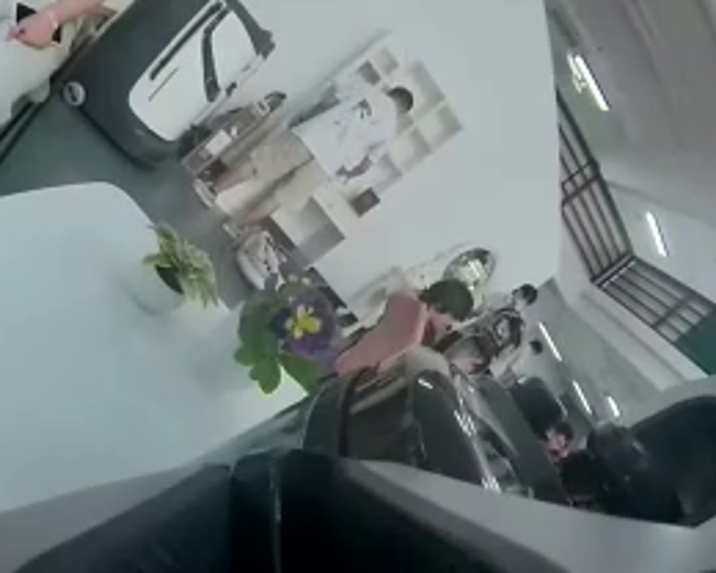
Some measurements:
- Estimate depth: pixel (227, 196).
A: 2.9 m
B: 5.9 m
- A
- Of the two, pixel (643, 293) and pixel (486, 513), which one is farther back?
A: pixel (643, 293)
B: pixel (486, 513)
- A
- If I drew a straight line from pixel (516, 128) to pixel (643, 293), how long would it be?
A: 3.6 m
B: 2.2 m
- A
